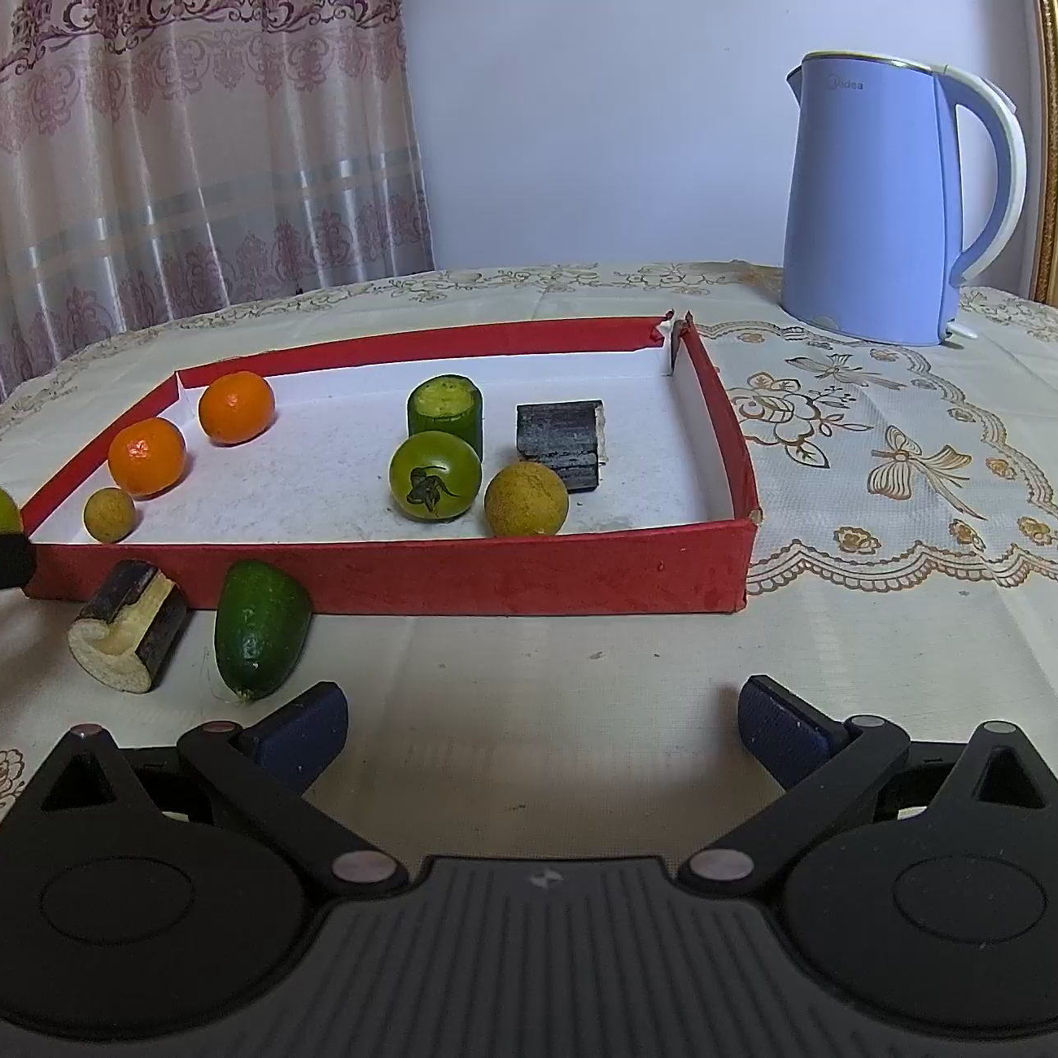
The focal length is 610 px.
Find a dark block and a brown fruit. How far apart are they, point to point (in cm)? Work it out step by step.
Dark block: pixel (560, 443), depth ≈ 22.0 cm
Brown fruit: pixel (526, 499), depth ≈ 20.3 cm
Gap across the image ≈ 2.4 cm
Depth gap = 22.0 - 20.3 = 1.7 cm
Straight-line distance = sqrt(gap across the image^2 + depth gap^2) = sqrt(2.4^2 + 1.7^2) = 2.9 cm
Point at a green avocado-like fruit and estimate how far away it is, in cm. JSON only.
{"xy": [260, 627], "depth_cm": 16.1}
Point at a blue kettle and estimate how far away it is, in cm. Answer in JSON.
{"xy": [886, 203], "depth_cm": 34.0}
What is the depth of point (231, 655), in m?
0.157
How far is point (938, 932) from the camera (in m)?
0.039
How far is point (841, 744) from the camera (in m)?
0.087
